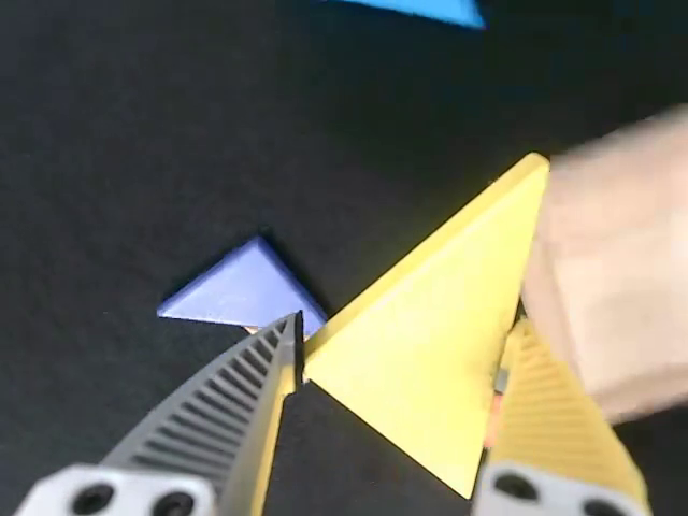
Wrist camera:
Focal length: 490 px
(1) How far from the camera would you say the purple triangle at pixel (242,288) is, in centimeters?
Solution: 16.8 cm
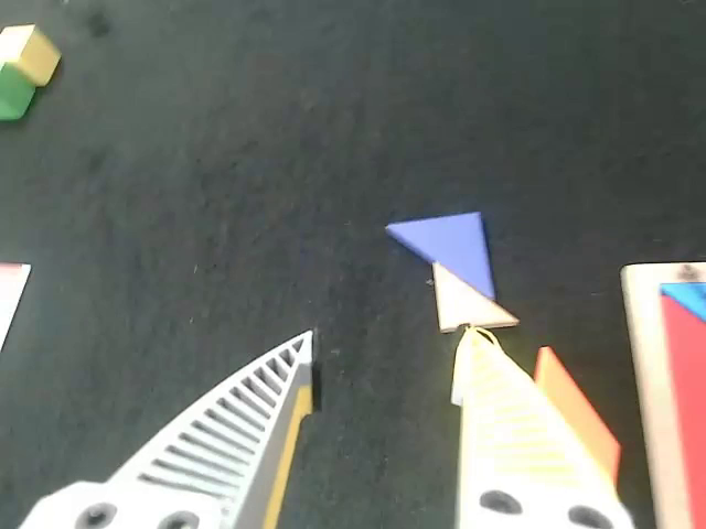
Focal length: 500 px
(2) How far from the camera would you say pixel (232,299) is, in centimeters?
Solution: 27.7 cm
